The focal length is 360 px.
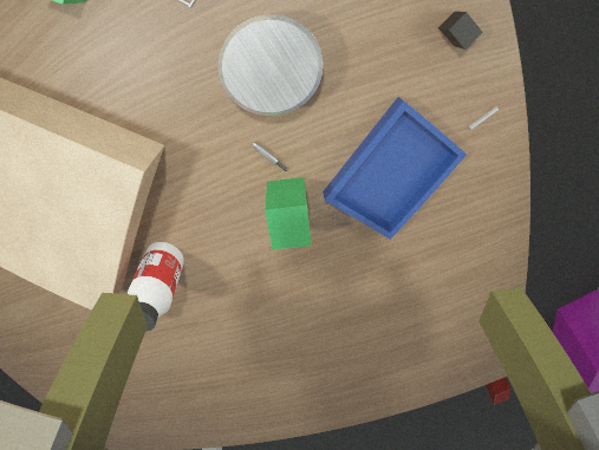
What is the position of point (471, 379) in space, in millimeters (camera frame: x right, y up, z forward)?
(335, -302, 610)

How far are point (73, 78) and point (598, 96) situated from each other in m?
1.47

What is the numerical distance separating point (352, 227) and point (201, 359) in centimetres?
32.1

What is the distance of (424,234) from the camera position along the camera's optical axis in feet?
1.34

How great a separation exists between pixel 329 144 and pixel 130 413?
68.2cm

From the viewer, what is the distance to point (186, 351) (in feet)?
1.68

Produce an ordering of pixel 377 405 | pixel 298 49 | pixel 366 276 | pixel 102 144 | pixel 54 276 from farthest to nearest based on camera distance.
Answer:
pixel 377 405, pixel 366 276, pixel 54 276, pixel 102 144, pixel 298 49

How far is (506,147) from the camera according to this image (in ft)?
1.15

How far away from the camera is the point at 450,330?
51.3 cm

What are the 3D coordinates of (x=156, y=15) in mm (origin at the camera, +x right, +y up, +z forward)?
(-126, 184, 266)

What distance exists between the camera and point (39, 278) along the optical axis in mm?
345

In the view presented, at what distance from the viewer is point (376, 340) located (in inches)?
20.20

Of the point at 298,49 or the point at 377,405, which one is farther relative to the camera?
the point at 377,405

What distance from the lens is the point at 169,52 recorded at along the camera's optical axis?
0.940 ft

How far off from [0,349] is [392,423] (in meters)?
2.19

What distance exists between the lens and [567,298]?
4.919ft

